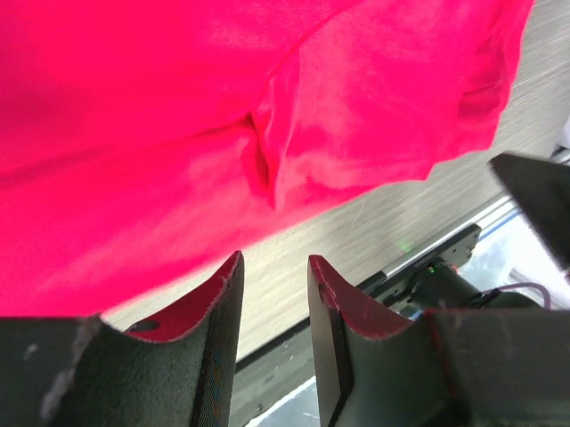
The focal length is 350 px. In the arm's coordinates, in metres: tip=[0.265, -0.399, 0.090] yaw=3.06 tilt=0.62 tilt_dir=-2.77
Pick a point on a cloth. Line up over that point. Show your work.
Cloth: at (175, 131)
Where the gripper would land: (208, 184)
Gap right in the picture ~ -0.015 m
Gap up in the picture ~ 0.036 m
Picture right, in the arm's axes = (cos(yaw), sin(yaw)) = (cos(3.06), sin(3.06)) = (-0.997, 0.082)
Picture up, in the arm's axes = (-sin(yaw), cos(yaw)) = (-0.082, -0.997)
Move = gap right * picture right + gap up * picture up = -0.015 * (-0.997, 0.082) + 0.036 * (-0.082, -0.997) = (0.012, -0.037) m
Goal = tip + move = (0.265, -0.399) + (0.012, -0.037) = (0.277, -0.436) m
Length of the move = sqrt(0.012**2 + (-0.037)**2) = 0.039 m
Lined up already (within 0.02 m)? 0.039 >= 0.02, so no
